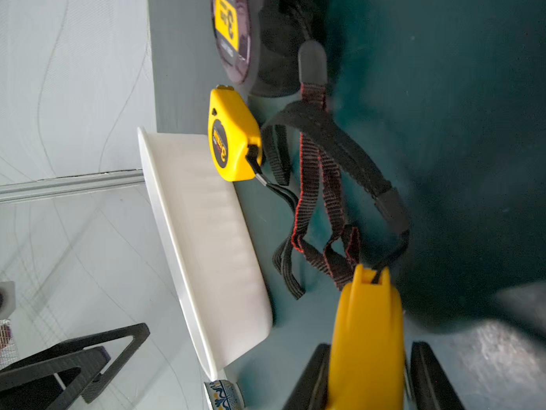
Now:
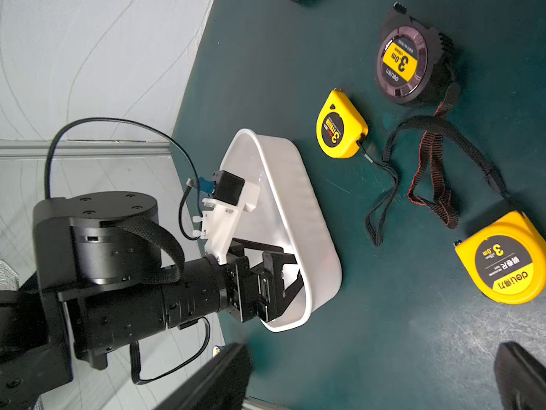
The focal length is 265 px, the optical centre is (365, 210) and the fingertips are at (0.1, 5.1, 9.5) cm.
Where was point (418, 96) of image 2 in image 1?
[261, 76]
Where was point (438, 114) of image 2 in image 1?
[295, 103]
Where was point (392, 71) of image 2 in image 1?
[226, 42]
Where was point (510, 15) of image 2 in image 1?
out of view
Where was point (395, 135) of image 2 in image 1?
[286, 142]
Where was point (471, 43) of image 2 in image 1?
out of view
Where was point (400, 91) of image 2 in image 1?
[241, 72]
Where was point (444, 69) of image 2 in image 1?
[289, 18]
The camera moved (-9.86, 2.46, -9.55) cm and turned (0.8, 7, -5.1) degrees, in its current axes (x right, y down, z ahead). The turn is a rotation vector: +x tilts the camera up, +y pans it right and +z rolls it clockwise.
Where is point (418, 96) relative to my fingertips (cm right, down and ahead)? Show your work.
Same point in image 1: (261, 76)
Lens distortion: small
With the camera's turn undone = (261, 76) rotated by (-0.8, -7, 5.1) degrees = (236, 63)
Shift in x = 236 - 418 = -182 px
Pixels from centre = 236 - 365 = -129 px
Depth = (focal length · move right - pixels from centre · move ahead) / shift = (265 · (-9.86) - (-129) · (-9.55)) / (-182) = (-2612.9 - 1231.95) / (-182) = -3844.85 / (-182) = 21.1 cm
Right of the camera ≈ 4.2 cm
Down from the camera ≈ -8.4 cm
Offset = (right, down, depth) - fingertips = (4.2, -8.4, 21.1) - (0.1, 5.1, 9.5) = (4.1, -13.5, 11.6) cm
Is that point where the fingertips would close? no
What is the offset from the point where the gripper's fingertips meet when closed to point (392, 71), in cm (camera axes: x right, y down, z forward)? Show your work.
Same point in image 1: (226, 42)
Lens distortion: small
With the camera's turn undone = (226, 42) rotated by (-0.8, -7, 5.1) degrees = (200, 21)
Shift in x = 200 - 392 = -192 px
Pixels from centre = 200 - 365 = -165 px
Depth = (focal length · move right - pixels from centre · move ahead) / shift = (265 · (-9.86) - (-165) · (-9.55)) / (-192) = (-2612.9 - 1575.75) / (-192) = -4188.65 / (-192) = 21.8 cm
Right of the camera ≈ 2.3 cm
Down from the camera ≈ -10.6 cm
Offset = (right, down, depth) - fingertips = (2.3, -10.6, 21.8) - (0.1, 5.1, 9.5) = (2.2, -15.7, 12.3) cm
Is that point where the fingertips would close? no
